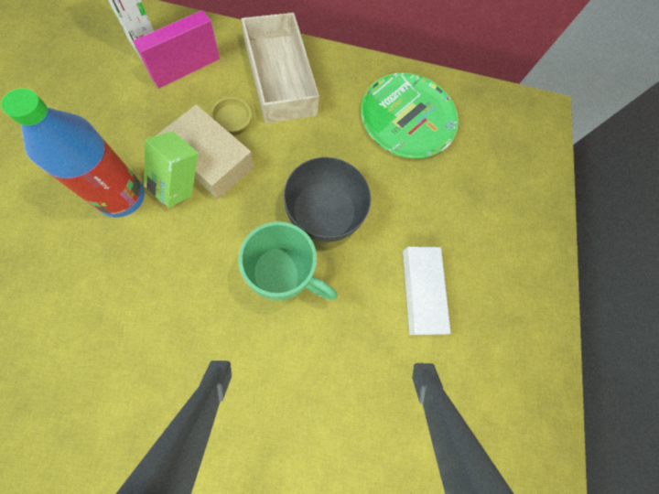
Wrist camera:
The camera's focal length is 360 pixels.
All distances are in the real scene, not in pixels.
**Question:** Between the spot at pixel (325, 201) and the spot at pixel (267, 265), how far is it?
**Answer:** 5.1 inches.

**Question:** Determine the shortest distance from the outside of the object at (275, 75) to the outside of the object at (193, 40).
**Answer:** 1.8 inches.

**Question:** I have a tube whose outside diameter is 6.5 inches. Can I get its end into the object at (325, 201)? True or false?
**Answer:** False.

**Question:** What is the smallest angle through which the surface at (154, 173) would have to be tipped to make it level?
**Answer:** 63°.

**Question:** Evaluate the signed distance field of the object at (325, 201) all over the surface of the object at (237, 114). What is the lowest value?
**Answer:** 4.7 inches.

